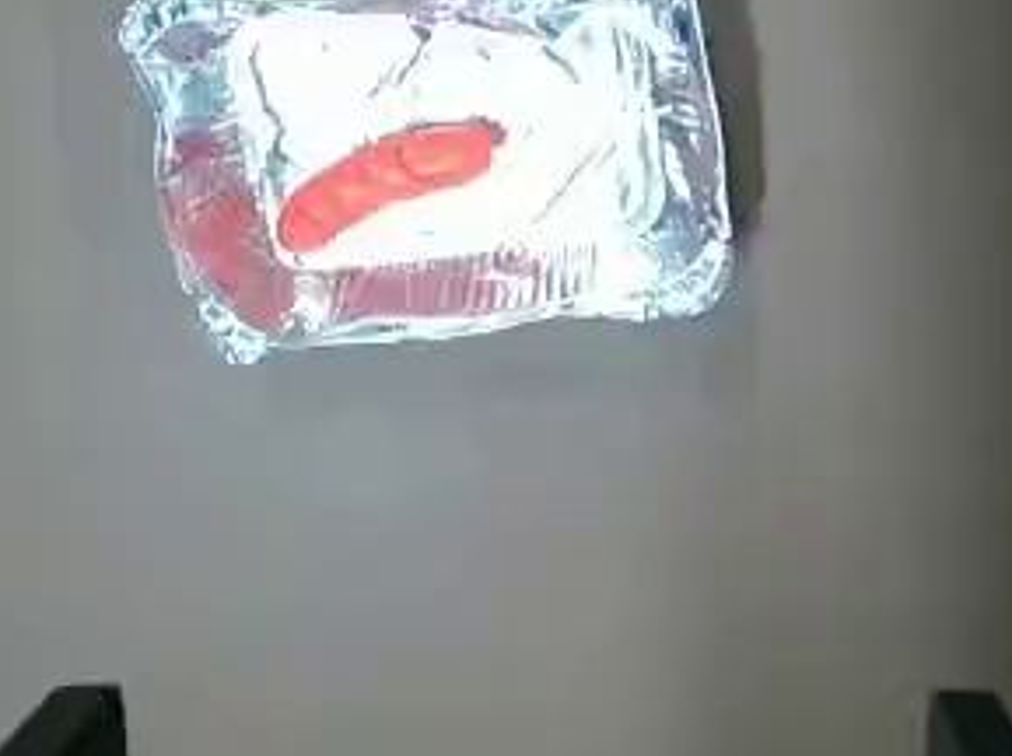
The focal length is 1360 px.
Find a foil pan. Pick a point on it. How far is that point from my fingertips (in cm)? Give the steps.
Where the fingertips would meet: at (536, 711), depth ≈ 15.6 cm
Foil pan: at (456, 148), depth ≈ 56.1 cm
Ahead = object depth − fingertip depth = 56.1 − 15.6 = 40.5 cm
Right of the fingertips ≈ -5.4 cm
Down from the fingertips ≈ -10.1 cm
Total distance = √(ahead² + right² + down²) = √(40.5² + (-5.4)² + (-10.1)²) = 42.1 cm
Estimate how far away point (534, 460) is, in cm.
61.0
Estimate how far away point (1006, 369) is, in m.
0.585
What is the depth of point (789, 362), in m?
0.590
